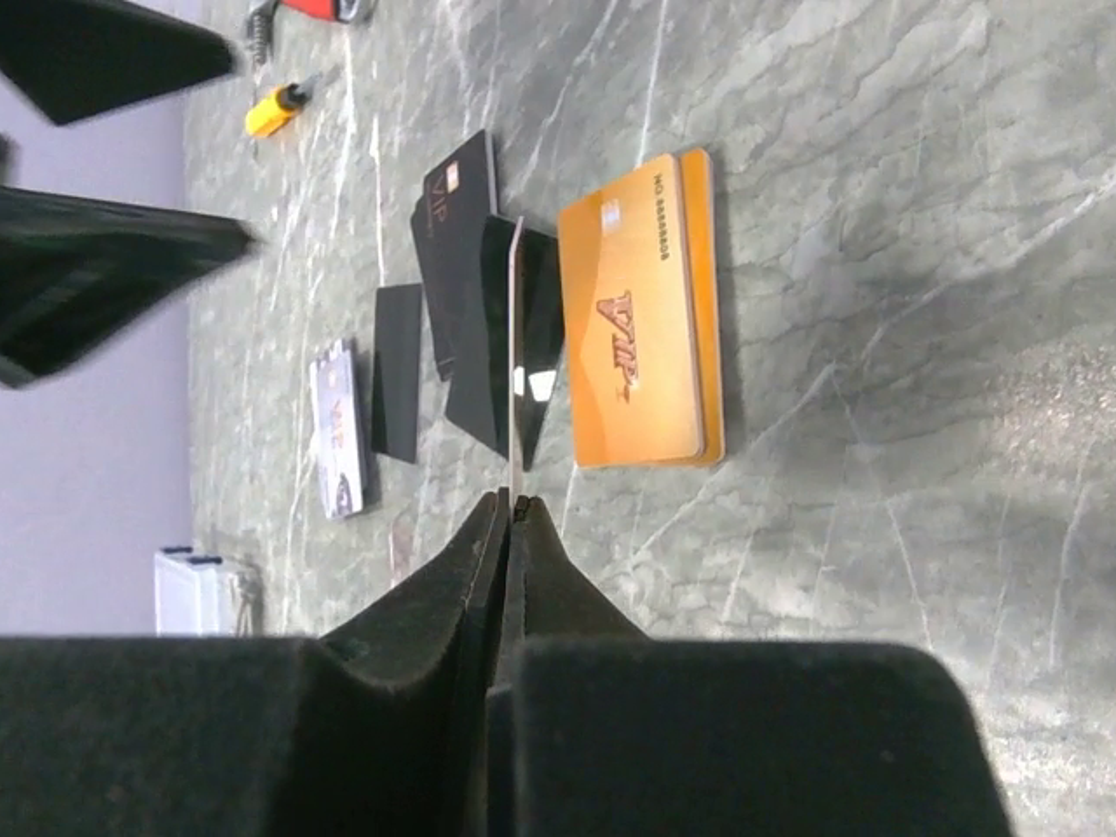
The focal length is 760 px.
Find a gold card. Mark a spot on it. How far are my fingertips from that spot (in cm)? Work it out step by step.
Where the fingertips would meet: at (512, 510), depth ≈ 14.9 cm
Gold card: at (623, 236), depth ≈ 22.8 cm
Forward = object depth - fingertip depth = 22.8 - 14.9 = 7.9 cm
Right of the fingertips ≈ 3.0 cm
Down from the fingertips ≈ -7.2 cm
Distance = √(forward² + right² + down²) = √(7.9² + 3.0² + (-7.2)²) = 11.1 cm
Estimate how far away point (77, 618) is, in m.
0.757
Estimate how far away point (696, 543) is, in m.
0.216
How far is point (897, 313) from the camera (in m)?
0.167
